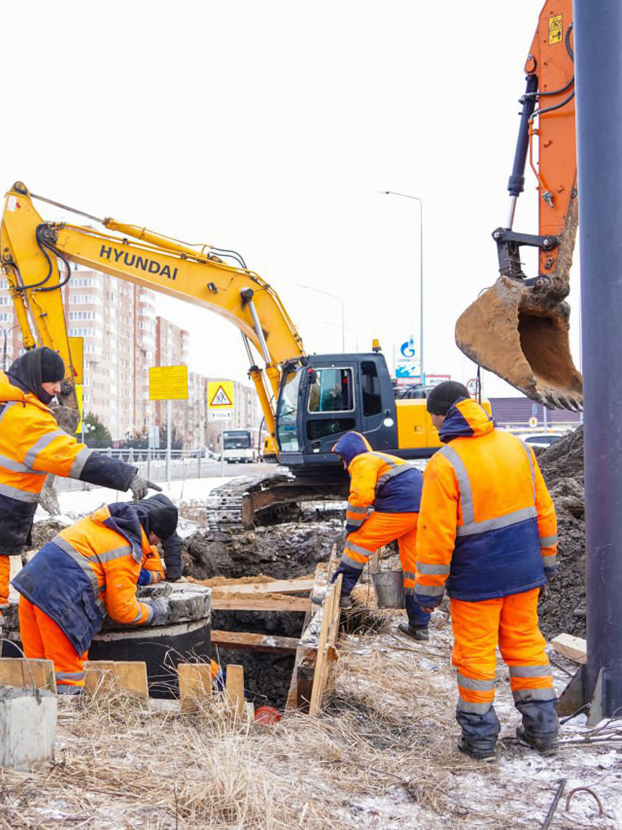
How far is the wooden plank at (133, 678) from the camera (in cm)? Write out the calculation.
Opposite edges: (141, 661), (141, 700)
Real size ~ 18.7 cm
Size in pixels = 700 - 661 = 39 px
Focal length ~ 870 px
Distance = focal length * real size / size in pixels = 870 * 18.7 / 39 = 417.2 cm
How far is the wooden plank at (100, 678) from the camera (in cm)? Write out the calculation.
Opposite edges: (95, 660), (95, 695)
Real size ~ 17.0 cm
Size in pixels = 695 - 660 = 35 px
Distance = focal length * real size / size in pixels = 870 * 17.0 / 35 = 422.6 cm
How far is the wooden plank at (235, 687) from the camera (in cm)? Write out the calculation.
Opposite edges: (234, 664), (236, 716)
Real size ~ 23.8 cm
Size in pixels = sqrt((236 - 234)**2 + (716 - 664)**2) = 52 px
Distance = focal length * real size / size in pixels = 870 * 23.8 / 52 = 398.2 cm
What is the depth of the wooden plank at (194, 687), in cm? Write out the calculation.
Opposite edges: (194, 663), (194, 712)
Real size ~ 22.5 cm
Size in pixels = 712 - 663 = 49 px
Distance = focal length * real size / size in pixels = 870 * 22.5 / 49 = 399.5 cm
